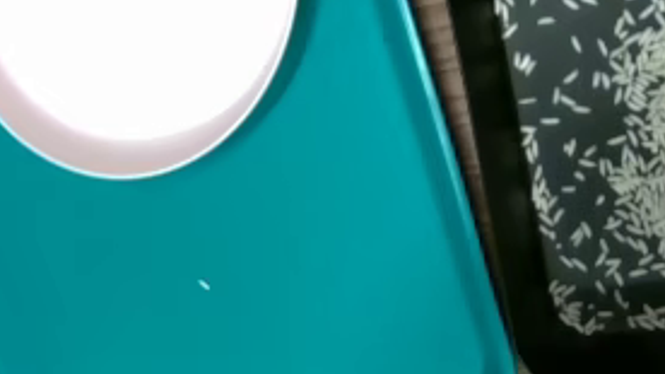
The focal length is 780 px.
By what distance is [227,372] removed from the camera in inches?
14.89

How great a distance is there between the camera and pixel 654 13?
0.282m

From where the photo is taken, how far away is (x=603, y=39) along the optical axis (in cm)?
29.0

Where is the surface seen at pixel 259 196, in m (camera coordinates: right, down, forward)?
(-0.033, 0.004, 0.352)

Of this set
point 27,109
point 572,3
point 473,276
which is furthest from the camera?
point 27,109

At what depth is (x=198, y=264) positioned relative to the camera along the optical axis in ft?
1.216

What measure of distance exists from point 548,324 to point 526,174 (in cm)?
6.1

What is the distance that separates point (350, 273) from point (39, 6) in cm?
19.3

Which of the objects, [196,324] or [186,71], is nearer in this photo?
[186,71]

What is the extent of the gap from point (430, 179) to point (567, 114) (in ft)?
0.194

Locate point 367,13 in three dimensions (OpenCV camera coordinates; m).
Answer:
(0.014, -0.070, 0.318)

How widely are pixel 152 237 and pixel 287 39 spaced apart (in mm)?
124

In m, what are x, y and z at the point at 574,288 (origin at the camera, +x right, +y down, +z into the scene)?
(0.095, 0.040, 0.312)

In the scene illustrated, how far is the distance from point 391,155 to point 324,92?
0.039 meters

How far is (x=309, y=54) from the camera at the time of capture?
0.330 m

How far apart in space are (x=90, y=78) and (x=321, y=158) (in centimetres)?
11.9

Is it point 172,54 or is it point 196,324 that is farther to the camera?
point 196,324

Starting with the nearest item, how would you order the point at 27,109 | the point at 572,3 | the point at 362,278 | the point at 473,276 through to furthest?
the point at 572,3, the point at 473,276, the point at 362,278, the point at 27,109

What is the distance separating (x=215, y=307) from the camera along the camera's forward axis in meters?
0.372

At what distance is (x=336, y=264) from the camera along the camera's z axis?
13.61 inches

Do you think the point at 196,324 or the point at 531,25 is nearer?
the point at 531,25

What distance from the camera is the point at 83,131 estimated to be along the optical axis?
0.371 meters

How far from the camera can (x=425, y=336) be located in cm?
33.9
